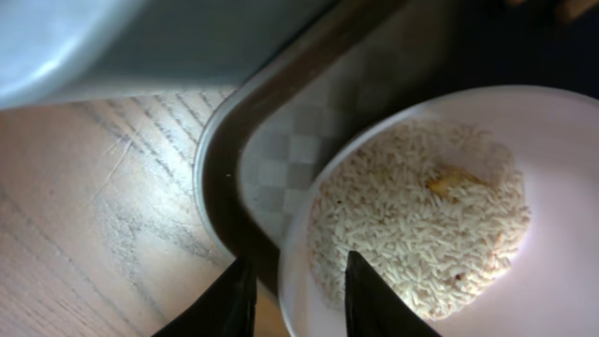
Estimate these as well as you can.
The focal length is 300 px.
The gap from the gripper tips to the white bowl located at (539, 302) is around 0.101 metres.
